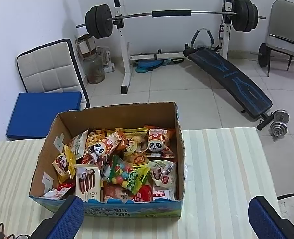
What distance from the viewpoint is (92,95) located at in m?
1.914

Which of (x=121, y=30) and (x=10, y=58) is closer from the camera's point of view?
(x=10, y=58)

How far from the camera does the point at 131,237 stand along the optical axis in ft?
1.310

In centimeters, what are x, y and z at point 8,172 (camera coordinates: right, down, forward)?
(-51.0, 17.4, 58.4)

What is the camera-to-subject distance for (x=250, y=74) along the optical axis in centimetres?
179.1

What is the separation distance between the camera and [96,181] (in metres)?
0.456

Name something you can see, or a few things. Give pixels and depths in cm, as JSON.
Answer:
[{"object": "Fran box", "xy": [88, 182], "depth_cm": 45.3}]

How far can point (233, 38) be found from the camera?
185.5cm

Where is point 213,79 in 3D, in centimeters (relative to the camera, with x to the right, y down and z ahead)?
(62.1, -38.4, 180.4)

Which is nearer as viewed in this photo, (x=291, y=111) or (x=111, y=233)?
(x=111, y=233)

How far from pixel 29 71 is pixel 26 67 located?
0.033 m

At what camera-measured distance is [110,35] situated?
1.691 meters

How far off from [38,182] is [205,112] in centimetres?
136.5

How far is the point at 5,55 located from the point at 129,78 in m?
1.225

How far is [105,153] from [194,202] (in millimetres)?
243

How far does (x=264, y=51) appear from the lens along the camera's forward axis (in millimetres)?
1714

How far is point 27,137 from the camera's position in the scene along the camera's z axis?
91.4 centimetres

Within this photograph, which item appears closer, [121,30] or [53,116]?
[53,116]
